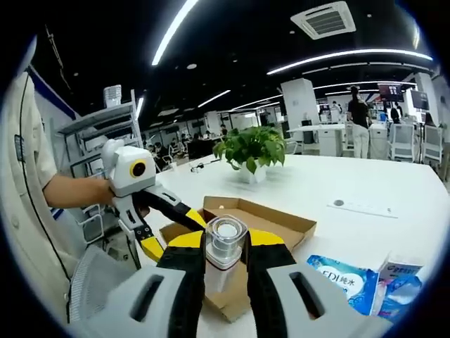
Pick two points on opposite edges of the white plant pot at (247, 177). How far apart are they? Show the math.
Real span ≈ 14.4 cm
Edge pixels: (240, 174), (266, 170)
Apparent span = sqrt((266 - 240)^2 + (174 - 170)^2) = 26 px
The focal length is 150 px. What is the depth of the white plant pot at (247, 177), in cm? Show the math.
Distance from the camera = focal length * real span / apparent span = 150 * 14.4 / 26 = 83.1 cm
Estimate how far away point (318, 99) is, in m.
5.06
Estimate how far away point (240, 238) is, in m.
0.10
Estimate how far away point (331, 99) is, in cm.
463.5
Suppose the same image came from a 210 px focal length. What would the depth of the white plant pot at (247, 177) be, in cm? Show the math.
Distance from the camera = focal length * real span / apparent span = 210 * 14.4 / 26 = 116.3 cm
